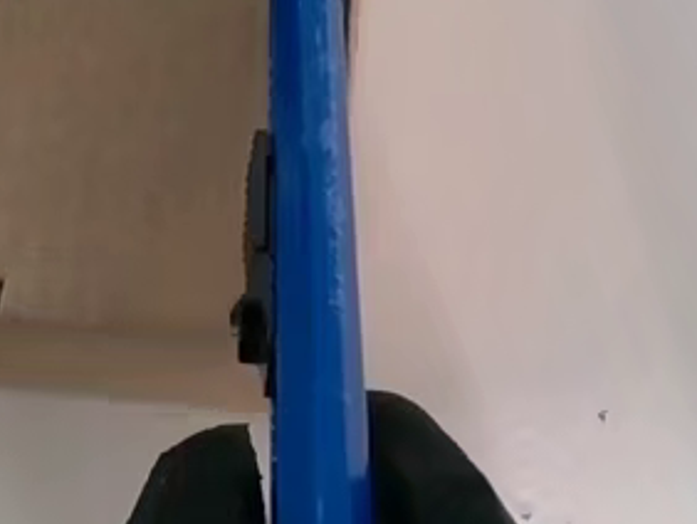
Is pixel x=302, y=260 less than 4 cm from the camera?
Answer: no
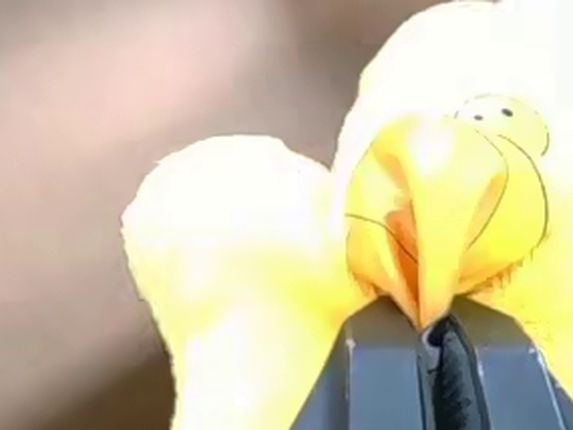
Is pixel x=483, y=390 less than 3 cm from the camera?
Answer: no
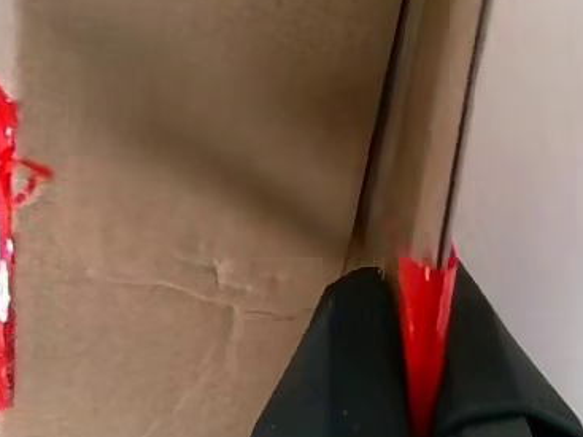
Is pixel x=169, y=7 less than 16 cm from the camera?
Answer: yes
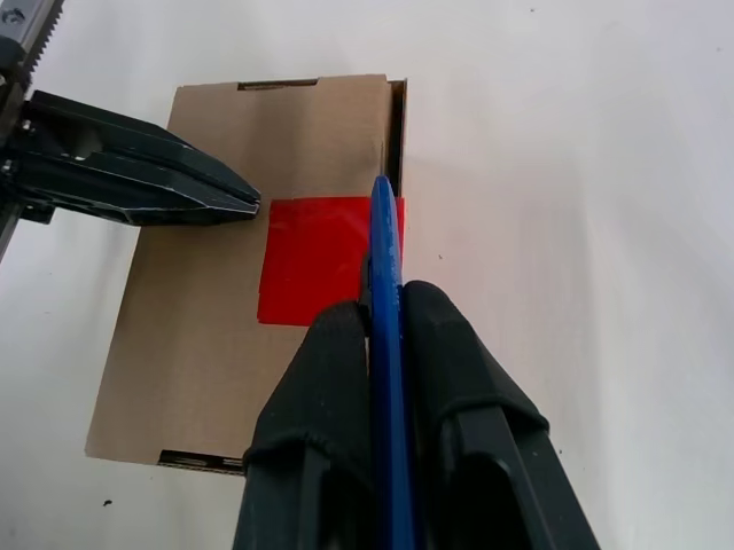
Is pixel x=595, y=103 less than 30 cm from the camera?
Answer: yes
